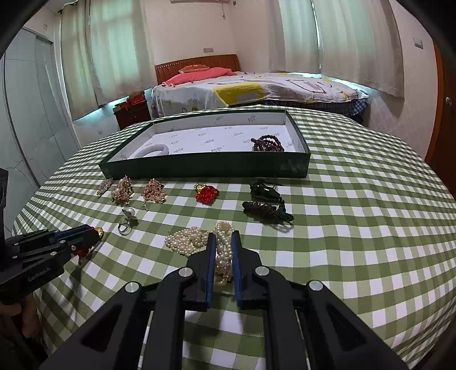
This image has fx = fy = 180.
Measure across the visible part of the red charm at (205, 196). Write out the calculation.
Real span ≈ 2.1 cm
Edge pixels: (204, 203), (207, 185)
Span in the image = √((207 - 204)² + (203 - 185)²) = 18 px
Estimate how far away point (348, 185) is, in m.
0.178
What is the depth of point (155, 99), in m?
1.846
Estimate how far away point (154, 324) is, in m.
0.042
